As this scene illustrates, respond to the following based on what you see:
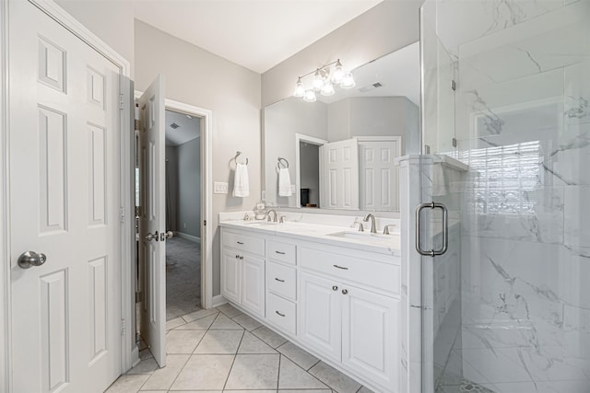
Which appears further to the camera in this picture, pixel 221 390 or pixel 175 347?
pixel 175 347

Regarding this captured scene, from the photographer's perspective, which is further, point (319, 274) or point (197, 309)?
point (197, 309)

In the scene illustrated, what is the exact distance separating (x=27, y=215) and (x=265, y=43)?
90.0 inches

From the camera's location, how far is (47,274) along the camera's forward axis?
3.76ft

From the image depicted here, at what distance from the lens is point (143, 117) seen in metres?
1.92

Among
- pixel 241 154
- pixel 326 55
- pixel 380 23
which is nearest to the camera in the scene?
pixel 380 23

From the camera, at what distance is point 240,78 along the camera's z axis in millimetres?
2875

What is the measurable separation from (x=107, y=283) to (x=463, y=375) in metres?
2.09

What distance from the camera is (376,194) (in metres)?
2.00

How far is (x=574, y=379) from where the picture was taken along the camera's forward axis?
46.9 inches

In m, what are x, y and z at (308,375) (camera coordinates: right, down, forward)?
(0.08, 1.12, 1.57)

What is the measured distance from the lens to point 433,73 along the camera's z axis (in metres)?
1.61

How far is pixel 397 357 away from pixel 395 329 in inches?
5.9

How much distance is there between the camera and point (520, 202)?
1.28 metres

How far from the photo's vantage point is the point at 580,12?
1.16 metres

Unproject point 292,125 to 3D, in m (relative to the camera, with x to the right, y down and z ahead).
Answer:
(-0.02, -0.75, 2.67)

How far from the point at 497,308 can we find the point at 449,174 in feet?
2.51

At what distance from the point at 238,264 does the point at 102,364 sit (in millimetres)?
1146

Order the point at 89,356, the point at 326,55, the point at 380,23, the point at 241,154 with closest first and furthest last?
the point at 89,356 → the point at 380,23 → the point at 326,55 → the point at 241,154

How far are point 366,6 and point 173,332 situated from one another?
3074 mm

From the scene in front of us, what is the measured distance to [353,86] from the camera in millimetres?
2170

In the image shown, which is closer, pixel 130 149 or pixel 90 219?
pixel 90 219

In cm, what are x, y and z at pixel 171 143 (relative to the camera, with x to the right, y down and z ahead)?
(-340, -147, 692)
